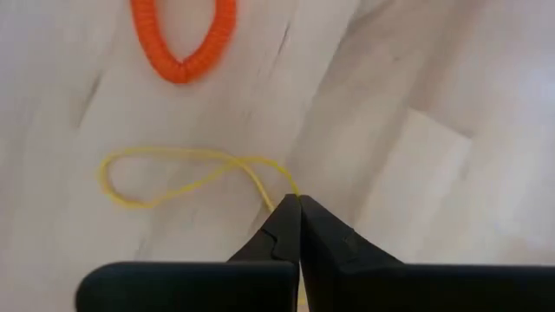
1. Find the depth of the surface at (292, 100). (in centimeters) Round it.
14
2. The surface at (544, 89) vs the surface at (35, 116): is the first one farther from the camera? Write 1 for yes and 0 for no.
1
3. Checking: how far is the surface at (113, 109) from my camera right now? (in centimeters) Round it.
13
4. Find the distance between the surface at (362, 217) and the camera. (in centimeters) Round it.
15
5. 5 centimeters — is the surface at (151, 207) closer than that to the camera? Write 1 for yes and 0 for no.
0
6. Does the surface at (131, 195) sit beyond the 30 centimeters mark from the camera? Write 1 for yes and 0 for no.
0
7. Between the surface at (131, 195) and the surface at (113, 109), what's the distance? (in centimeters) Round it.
4
